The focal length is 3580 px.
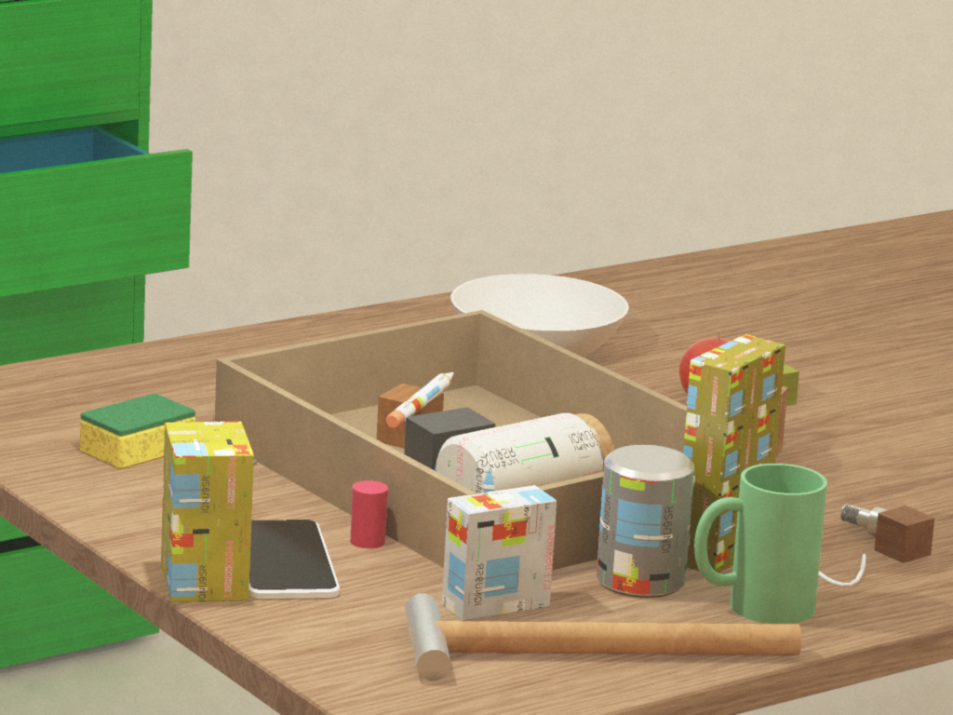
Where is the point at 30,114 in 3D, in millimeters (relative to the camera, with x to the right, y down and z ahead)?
(-522, -285, 4192)

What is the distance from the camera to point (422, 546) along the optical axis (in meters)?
3.006

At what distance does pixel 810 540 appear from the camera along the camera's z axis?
9.505 ft

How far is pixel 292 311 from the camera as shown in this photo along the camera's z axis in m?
5.683

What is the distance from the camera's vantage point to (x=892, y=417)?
3.397m

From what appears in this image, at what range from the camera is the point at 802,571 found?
2.903m

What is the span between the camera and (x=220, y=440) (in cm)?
288.2

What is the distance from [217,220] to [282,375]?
288.1 cm

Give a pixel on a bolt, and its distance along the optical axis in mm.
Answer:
(861, 517), 3106 mm

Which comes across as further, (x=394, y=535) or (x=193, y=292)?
(x=193, y=292)

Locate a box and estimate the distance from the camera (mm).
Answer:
(207, 511), 2865 mm

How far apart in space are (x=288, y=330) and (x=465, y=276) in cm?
237.3

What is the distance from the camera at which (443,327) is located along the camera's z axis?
3.364m

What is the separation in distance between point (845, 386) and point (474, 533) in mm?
719

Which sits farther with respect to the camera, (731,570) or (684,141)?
(684,141)

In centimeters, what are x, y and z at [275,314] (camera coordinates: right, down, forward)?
(-31.7, -6.8, 566.5)

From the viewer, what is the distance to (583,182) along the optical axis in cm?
646.3

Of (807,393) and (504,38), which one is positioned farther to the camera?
(504,38)

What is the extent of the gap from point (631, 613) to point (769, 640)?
0.437 feet
